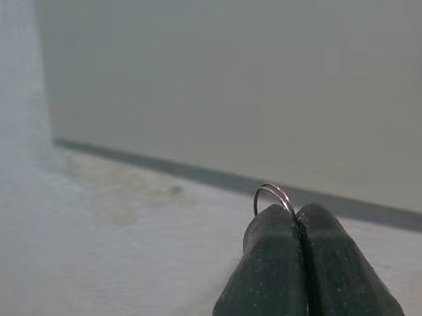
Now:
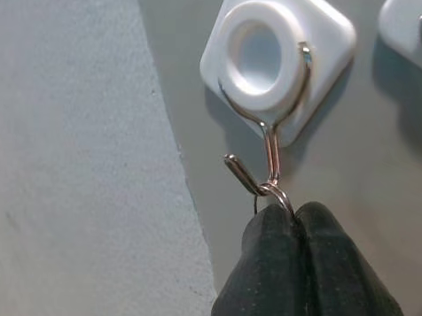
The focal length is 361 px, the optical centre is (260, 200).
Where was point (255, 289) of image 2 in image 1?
on the gripper
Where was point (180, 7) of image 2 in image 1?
out of view
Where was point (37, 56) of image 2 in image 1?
out of view
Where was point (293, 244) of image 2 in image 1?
on the gripper
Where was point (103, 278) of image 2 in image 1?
out of view
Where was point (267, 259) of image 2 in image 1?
on the gripper
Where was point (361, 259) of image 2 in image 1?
on the gripper
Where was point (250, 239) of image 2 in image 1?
on the gripper
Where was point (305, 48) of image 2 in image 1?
out of view
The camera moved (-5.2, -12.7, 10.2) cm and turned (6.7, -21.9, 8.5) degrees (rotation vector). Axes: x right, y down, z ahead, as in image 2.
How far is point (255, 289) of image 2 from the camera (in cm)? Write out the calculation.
Match in image 1: it moves with the camera, so can't triangulate
Depth ≈ 6.2 cm
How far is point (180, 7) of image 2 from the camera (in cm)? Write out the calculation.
Match in image 1: out of view, so can't triangulate
Depth ≈ 12.6 cm
